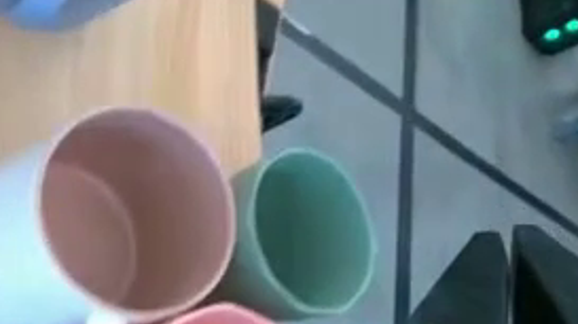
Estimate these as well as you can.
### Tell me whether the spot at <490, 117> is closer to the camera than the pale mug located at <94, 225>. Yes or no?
no

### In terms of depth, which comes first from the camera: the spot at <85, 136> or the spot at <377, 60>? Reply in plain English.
The spot at <85, 136>.

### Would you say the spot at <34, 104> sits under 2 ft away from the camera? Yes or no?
yes

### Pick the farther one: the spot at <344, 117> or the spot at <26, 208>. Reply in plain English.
The spot at <344, 117> lies farther out.

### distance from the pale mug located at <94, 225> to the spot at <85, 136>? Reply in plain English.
~0.2 ft

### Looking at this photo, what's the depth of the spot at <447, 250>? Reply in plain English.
Estimated at 7.4 ft.

